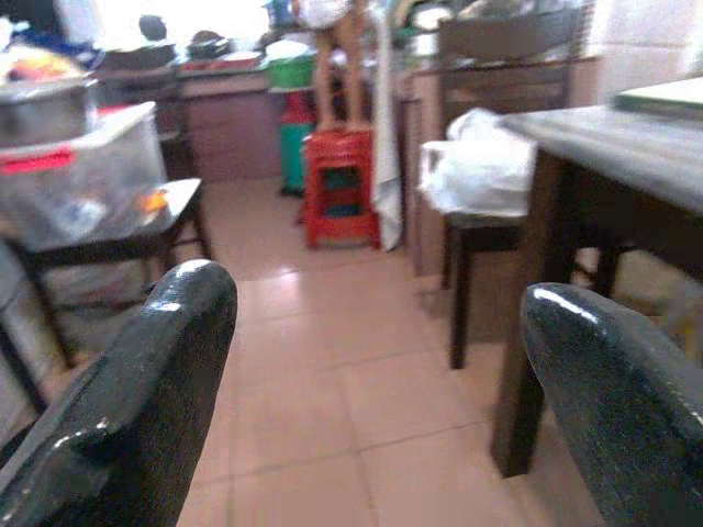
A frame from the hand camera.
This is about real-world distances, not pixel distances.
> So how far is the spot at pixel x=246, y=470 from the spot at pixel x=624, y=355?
1.080 meters
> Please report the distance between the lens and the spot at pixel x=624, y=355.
0.069 meters
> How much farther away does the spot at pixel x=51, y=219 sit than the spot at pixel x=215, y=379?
0.974 meters
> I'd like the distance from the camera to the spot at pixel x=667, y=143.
0.495 meters
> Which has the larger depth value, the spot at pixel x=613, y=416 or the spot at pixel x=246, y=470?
the spot at pixel x=246, y=470
